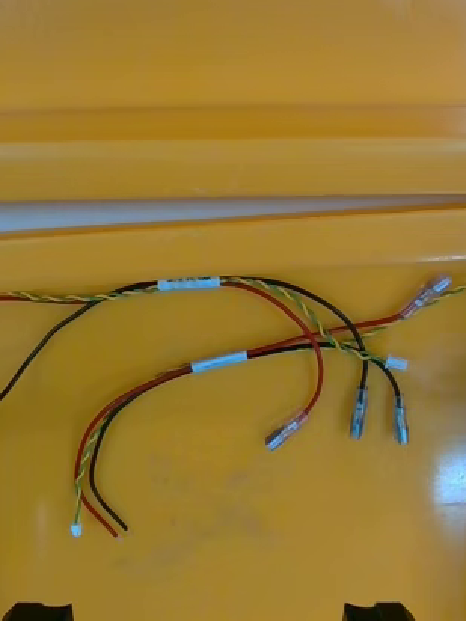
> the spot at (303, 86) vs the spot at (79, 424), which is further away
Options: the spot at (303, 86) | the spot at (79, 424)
the spot at (79, 424)
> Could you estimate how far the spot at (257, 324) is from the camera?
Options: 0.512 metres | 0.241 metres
0.241 metres
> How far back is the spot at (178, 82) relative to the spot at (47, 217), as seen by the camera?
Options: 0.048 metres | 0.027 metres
0.048 metres
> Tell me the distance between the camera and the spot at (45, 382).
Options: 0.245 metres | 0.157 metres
0.245 metres
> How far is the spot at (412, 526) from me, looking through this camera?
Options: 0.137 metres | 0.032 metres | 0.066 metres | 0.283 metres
0.283 metres
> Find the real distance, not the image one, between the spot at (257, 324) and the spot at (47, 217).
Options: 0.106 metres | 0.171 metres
0.106 metres
